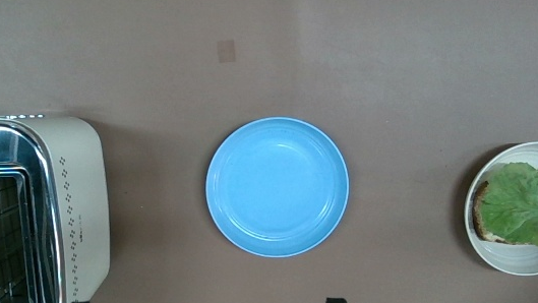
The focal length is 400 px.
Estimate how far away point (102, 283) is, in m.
0.58
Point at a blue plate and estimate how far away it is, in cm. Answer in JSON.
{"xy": [277, 180], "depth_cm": 55.8}
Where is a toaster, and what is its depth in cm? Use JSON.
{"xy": [27, 171], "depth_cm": 37.3}
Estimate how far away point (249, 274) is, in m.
0.58
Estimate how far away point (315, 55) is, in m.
0.54
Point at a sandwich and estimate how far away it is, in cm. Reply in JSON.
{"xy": [516, 200], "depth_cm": 55.1}
